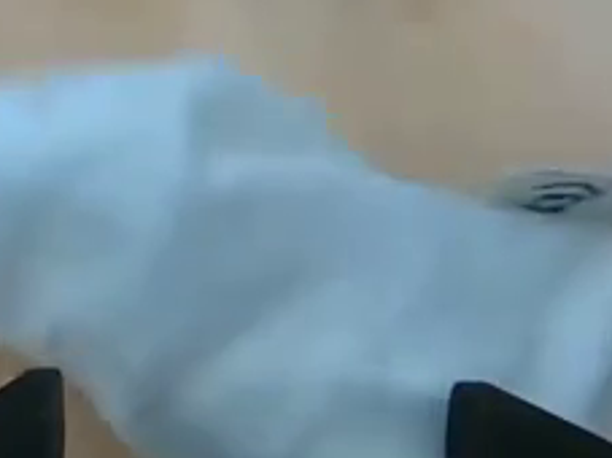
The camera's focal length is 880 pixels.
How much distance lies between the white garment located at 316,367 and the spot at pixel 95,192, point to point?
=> 0.044 m
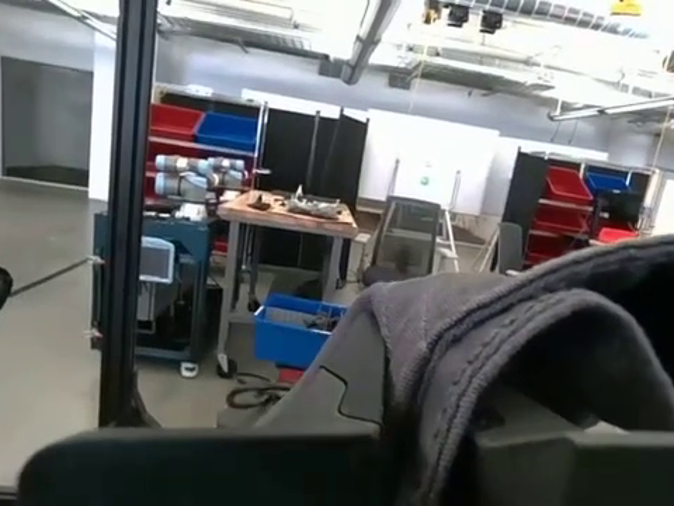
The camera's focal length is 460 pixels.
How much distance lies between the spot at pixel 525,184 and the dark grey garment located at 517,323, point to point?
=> 5.304 m
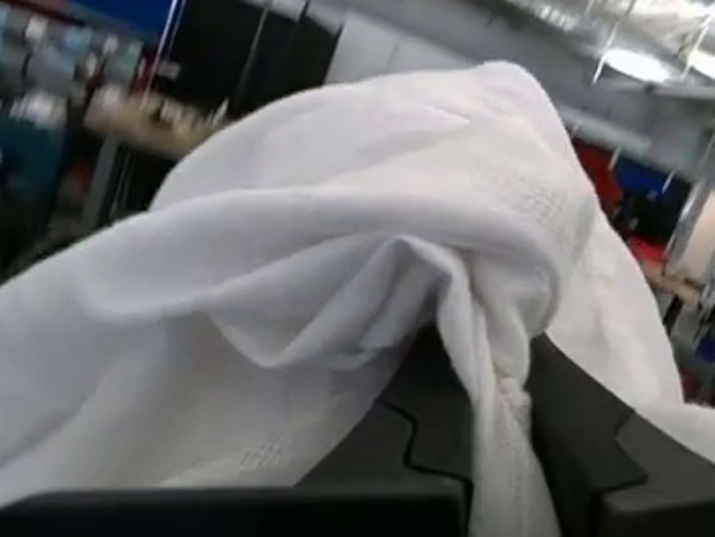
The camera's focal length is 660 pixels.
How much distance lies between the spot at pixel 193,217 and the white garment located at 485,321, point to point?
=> 0.049 m
